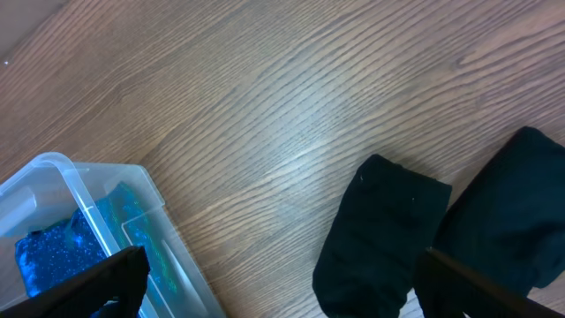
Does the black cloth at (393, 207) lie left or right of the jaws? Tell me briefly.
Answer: That's right.
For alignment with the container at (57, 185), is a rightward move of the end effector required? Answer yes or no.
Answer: No.
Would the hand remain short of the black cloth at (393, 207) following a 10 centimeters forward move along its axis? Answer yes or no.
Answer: Yes.
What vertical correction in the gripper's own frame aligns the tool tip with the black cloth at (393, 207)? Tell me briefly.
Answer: It's 11.1 centimeters down.
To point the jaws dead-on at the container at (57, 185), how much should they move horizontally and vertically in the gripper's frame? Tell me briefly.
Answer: Go 26.7 centimeters left and 10.0 centimeters down.
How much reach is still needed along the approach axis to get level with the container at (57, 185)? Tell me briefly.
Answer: 22.0 centimeters or so.
